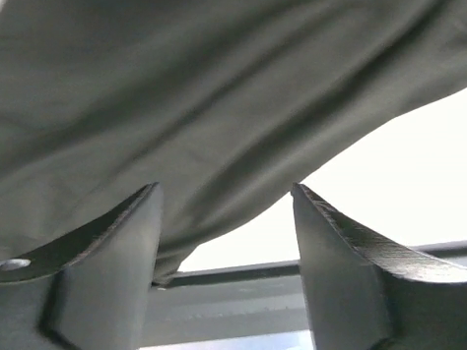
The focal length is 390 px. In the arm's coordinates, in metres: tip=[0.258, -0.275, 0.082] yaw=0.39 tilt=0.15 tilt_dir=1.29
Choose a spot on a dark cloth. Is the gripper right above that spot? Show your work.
Dark cloth: pixel (208, 52)
Going straight down, the gripper lands at: (215, 101)
Gap right in the picture ≈ -0.003 m
Gap up in the picture ≈ 0.027 m
Picture right, in the arm's axes = (cos(yaw), sin(yaw)) = (cos(0.39), sin(0.39)) = (0.925, 0.380)
Picture up, in the arm's axes = (-sin(yaw), cos(yaw)) = (-0.380, 0.925)
Move = gap right × picture right + gap up × picture up = -0.003 × (0.925, 0.380) + 0.027 × (-0.380, 0.925) = (-0.013, 0.024) m
Goal = tip + move = (0.258, -0.275) + (-0.013, 0.024) = (0.245, -0.251) m
Distance to move = √((-0.013)² + 0.024²) = 0.027 m
Lined up (within 0.02 m)? 0.027 ≥ 0.02, so no
